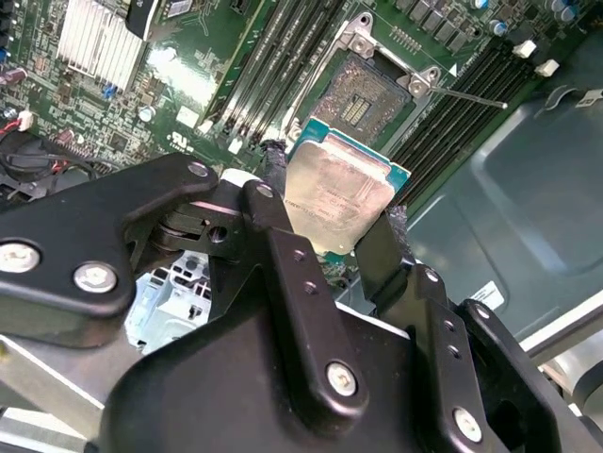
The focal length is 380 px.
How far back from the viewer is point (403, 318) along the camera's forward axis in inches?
4.17

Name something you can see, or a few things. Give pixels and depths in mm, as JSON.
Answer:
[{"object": "thin metal lever", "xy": [466, 95], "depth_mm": 243}]

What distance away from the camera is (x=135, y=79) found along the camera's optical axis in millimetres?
248

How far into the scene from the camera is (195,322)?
0.261m

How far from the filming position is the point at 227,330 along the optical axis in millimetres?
68

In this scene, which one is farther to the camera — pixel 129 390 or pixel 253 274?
pixel 253 274

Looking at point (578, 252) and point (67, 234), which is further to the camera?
point (578, 252)

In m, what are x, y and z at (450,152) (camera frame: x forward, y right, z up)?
(0.267, 0.108, 0.052)

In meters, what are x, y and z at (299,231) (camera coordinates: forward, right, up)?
(0.151, 0.000, -0.003)

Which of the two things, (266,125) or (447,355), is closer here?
(447,355)

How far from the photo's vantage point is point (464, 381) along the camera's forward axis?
3.05 inches

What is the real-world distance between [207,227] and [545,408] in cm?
9.2

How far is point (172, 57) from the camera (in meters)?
0.239

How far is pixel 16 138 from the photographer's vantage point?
27.0 cm

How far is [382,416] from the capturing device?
0.068m

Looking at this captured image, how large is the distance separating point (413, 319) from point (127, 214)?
0.075 metres

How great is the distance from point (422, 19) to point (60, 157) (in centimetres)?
26.6

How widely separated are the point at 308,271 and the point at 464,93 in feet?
0.709
